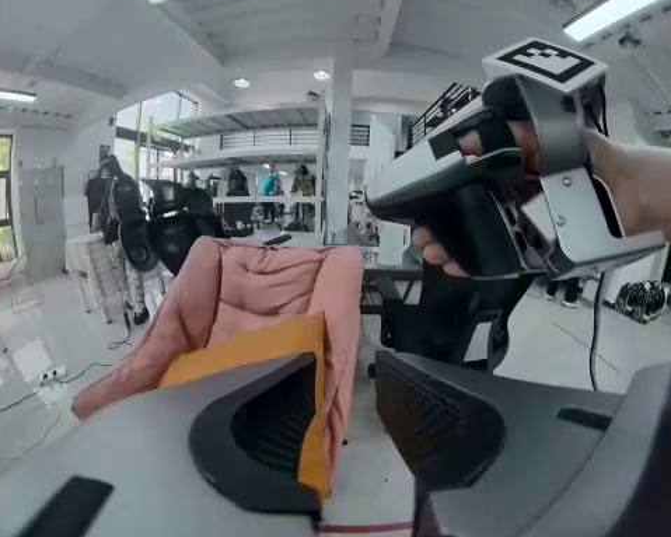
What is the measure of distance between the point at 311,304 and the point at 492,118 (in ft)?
1.93

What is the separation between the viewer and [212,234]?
3.556ft

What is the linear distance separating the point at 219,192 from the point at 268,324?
6.180ft

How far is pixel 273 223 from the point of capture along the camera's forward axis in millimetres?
2826

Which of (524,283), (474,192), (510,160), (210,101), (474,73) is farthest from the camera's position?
(210,101)

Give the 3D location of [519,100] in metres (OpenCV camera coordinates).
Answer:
(0.103, -0.093, 0.072)

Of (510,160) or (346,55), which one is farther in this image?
(346,55)

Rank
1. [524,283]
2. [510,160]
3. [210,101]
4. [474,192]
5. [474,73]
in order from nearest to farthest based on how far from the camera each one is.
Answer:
[510,160]
[474,192]
[524,283]
[474,73]
[210,101]

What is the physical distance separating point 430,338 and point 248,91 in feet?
21.56

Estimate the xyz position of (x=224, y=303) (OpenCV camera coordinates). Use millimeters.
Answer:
(-389, 128, 704)

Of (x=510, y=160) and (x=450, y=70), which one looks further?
(x=450, y=70)

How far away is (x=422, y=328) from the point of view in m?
0.73

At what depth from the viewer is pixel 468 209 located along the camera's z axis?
0.13 m

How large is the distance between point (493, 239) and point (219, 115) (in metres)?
2.40

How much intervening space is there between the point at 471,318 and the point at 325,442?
548 millimetres

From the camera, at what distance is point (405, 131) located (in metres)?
5.58

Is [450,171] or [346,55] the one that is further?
[346,55]

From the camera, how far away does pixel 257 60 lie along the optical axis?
1702 millimetres

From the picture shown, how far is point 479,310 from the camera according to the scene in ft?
1.97

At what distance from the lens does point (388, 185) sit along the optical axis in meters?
0.13

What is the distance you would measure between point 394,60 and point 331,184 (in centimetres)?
161.9

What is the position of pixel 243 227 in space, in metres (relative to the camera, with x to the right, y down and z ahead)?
(-0.933, -0.397, 2.014)

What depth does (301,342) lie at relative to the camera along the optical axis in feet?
1.47
